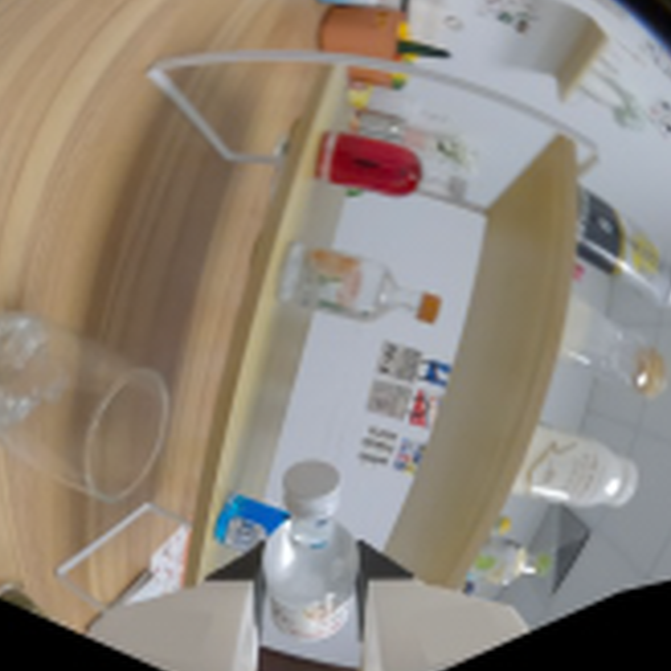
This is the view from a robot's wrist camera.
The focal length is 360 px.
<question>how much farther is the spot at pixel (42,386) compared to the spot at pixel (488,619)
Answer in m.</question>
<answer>Around 0.045 meters.</answer>
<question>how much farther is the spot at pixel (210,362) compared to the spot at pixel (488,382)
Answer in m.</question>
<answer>Around 0.288 meters.</answer>
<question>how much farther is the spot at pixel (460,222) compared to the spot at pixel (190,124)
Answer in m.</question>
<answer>Around 1.688 meters.</answer>
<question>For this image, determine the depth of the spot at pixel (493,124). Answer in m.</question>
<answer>Around 1.094 meters.</answer>
